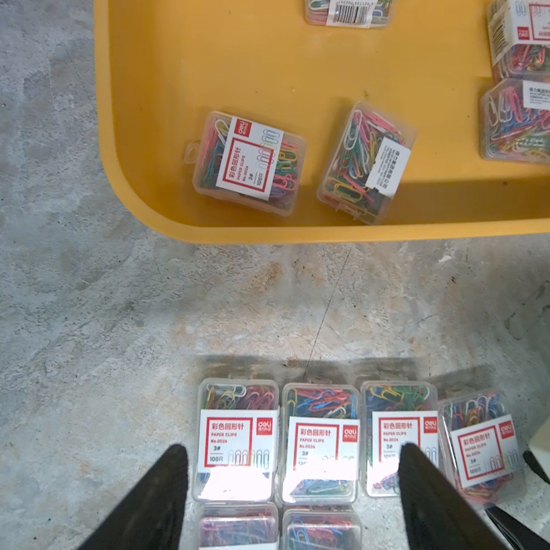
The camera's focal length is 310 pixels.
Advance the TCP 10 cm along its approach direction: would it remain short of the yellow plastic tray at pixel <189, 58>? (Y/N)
Y
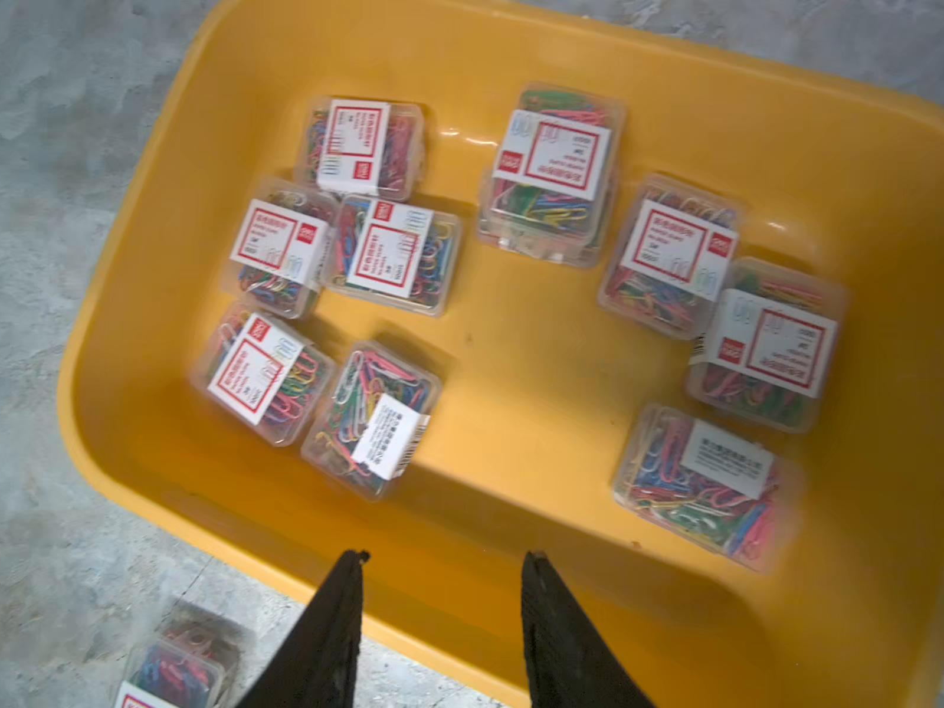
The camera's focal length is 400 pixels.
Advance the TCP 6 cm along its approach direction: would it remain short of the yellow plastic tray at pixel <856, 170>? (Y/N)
Y
